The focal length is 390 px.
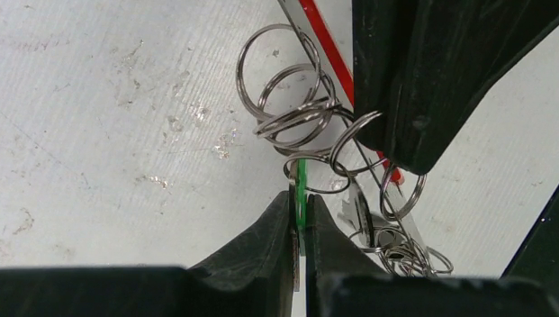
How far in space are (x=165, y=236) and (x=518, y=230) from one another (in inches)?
9.84

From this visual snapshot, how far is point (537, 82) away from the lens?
247 mm

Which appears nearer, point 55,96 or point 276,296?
point 276,296

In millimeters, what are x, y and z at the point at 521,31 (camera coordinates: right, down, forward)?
(56, -30, 85)

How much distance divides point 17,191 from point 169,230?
3.73 inches

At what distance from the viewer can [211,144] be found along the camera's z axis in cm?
25.2

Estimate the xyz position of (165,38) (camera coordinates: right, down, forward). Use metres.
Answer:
(-0.067, -0.072, 0.238)

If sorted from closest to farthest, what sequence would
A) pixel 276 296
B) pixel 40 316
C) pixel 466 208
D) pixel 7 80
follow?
pixel 40 316 < pixel 276 296 < pixel 7 80 < pixel 466 208

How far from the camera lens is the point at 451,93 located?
7.6 centimetres

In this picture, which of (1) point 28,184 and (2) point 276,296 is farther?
(1) point 28,184

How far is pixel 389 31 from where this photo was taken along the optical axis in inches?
3.07

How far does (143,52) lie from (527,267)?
307 mm

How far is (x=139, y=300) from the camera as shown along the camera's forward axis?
3.3cm

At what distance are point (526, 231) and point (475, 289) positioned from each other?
0.966 ft

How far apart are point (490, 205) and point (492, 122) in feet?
0.198

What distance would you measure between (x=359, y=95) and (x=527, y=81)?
22.1cm

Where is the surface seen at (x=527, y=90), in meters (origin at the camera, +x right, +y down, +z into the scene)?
(0.168, -0.046, 0.248)

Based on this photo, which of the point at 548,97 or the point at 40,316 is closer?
the point at 40,316

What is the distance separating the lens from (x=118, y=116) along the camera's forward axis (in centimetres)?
24.7

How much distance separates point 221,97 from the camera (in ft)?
0.807

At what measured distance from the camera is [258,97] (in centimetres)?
24.6

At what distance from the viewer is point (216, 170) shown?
0.839ft

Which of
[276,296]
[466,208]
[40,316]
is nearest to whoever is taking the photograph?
[40,316]
